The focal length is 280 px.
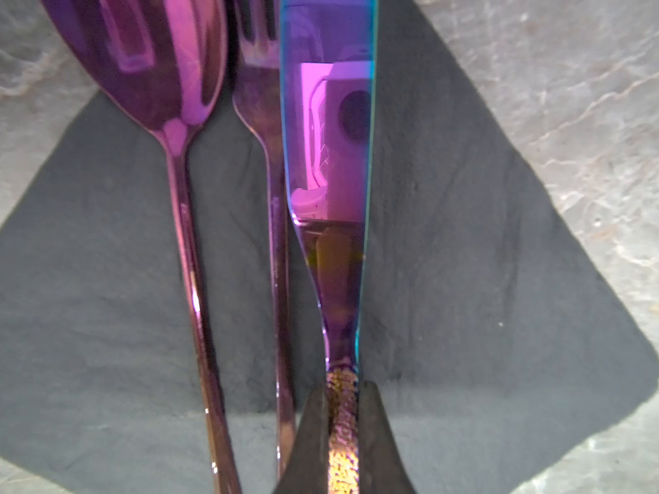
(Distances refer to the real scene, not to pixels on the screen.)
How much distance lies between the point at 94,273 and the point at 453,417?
0.438 feet

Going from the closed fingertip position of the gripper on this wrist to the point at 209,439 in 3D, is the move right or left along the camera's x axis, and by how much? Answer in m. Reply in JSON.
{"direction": "left", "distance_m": 0.047}

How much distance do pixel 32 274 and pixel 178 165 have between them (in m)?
0.059

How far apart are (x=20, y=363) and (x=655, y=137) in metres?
0.215

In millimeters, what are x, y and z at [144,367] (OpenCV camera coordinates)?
(-64, 39, 98)

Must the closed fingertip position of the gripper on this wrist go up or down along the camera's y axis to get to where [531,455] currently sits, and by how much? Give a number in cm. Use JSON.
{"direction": "down", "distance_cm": 3.1}

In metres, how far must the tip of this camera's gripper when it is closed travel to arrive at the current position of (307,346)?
0.020

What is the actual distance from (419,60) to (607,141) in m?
0.062

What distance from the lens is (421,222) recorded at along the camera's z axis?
8.5cm

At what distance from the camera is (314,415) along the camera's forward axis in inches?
3.06

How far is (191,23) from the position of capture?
0.062 m

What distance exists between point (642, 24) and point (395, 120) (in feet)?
0.235

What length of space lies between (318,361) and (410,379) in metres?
0.034

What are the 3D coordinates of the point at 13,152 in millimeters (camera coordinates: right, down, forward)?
(-90, -25, 81)

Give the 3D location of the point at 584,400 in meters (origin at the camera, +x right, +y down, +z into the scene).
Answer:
(0.099, 0.056, 0.106)

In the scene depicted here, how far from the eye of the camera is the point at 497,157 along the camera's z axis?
0.266 ft

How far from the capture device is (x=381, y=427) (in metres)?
0.073

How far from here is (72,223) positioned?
0.085m

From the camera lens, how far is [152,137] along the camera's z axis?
0.078m

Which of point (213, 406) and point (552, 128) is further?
point (213, 406)

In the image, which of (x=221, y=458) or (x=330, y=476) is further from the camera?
(x=221, y=458)

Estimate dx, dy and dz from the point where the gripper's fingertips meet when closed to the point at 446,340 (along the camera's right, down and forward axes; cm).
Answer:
(3.9, -1.9, 0.2)

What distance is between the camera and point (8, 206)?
0.085 meters

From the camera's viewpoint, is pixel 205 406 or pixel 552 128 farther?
pixel 205 406

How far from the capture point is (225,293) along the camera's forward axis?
91 millimetres
